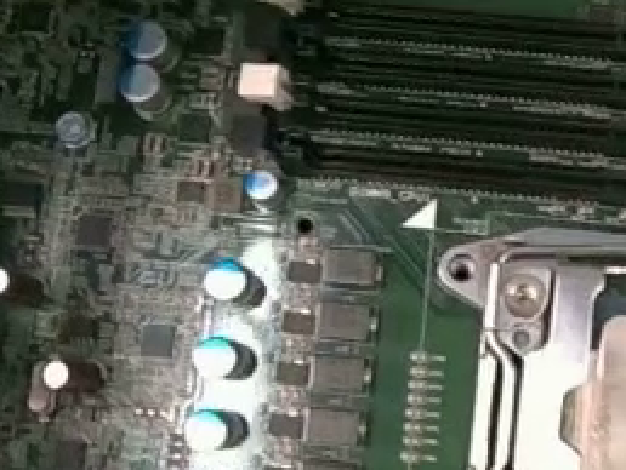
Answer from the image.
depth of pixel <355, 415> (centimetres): 18.2
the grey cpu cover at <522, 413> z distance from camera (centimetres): 17.7
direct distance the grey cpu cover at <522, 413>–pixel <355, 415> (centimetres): 3.2
